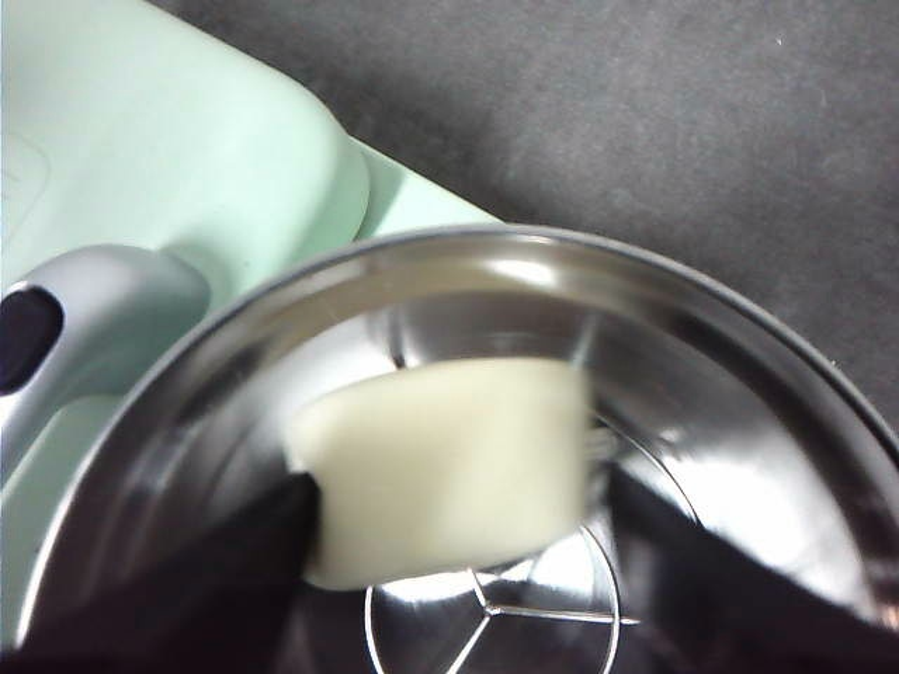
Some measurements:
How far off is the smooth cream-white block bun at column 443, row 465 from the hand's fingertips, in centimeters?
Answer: Approx. 0.6 centimeters.
